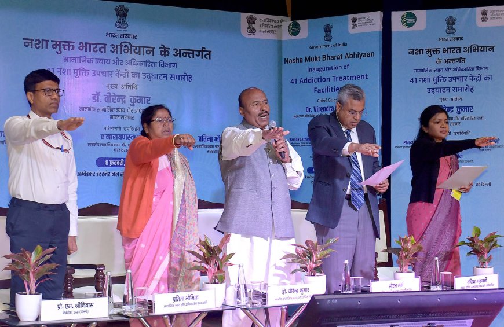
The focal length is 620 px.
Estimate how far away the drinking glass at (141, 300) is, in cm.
243.4
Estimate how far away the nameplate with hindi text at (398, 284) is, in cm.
277.0
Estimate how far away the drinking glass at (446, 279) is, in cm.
290.8
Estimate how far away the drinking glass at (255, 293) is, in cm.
258.8
